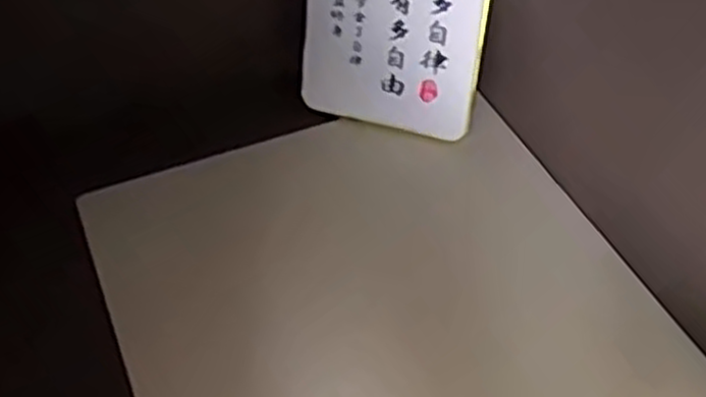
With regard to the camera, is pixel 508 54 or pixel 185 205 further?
pixel 185 205

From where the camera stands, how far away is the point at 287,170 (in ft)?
2.989

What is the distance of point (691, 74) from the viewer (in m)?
0.810

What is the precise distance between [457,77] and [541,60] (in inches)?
3.58

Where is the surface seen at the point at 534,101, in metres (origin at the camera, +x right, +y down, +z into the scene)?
(0.196, -0.106, 0.836)

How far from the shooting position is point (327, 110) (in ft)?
2.971

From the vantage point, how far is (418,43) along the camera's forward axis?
2.704 feet

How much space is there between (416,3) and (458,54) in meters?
0.067

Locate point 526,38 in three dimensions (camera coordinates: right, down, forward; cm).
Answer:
(18.2, -16.9, 81.5)

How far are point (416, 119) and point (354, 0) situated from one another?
0.138 metres

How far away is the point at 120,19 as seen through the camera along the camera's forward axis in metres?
0.969

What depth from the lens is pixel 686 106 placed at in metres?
0.820

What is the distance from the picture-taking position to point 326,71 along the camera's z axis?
88.0 centimetres

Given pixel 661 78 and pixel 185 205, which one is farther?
pixel 185 205

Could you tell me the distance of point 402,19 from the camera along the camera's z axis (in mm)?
820

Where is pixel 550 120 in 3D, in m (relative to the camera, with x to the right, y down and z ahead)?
(0.215, -0.085, 0.840)

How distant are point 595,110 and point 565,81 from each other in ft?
0.146

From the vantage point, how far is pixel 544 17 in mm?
807

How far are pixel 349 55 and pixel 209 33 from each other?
10.86 inches

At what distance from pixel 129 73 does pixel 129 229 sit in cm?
25.0
